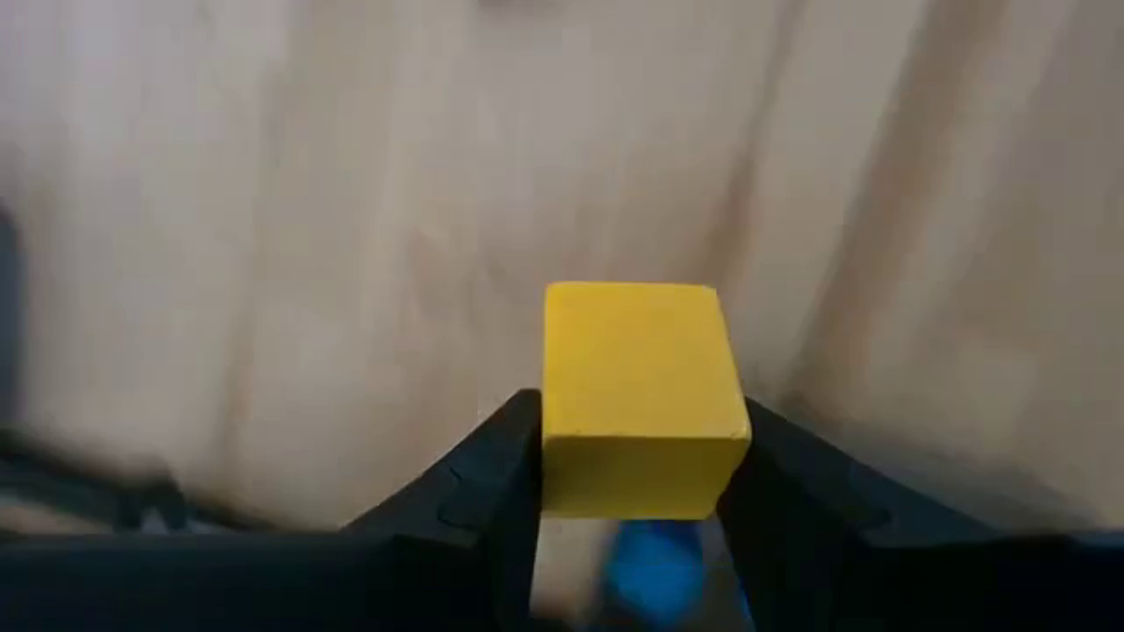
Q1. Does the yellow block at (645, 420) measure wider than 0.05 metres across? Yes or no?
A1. no

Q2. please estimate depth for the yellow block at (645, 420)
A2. 0.079 metres from the camera.

